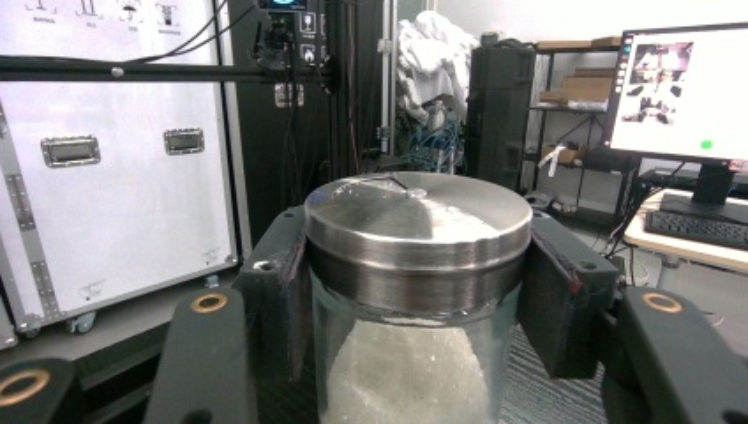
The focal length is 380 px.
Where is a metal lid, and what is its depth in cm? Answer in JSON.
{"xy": [418, 235], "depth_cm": 7.2}
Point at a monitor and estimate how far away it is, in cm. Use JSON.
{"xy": [676, 119], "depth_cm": 107.1}
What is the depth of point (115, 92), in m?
1.420
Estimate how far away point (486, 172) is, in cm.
222.8
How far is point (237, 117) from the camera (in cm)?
171.2
